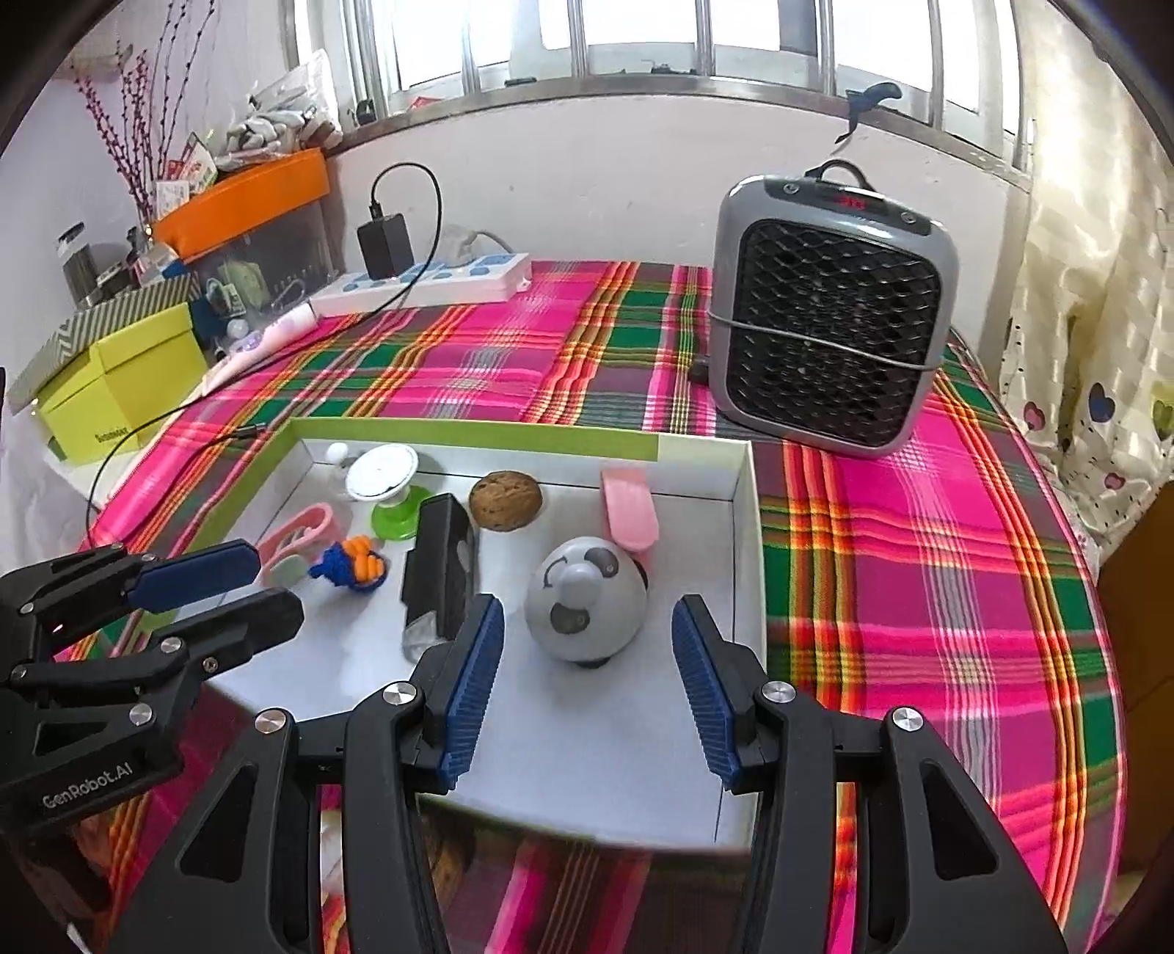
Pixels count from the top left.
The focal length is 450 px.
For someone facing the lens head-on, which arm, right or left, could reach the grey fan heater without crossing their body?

left

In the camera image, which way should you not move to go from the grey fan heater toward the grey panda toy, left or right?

right

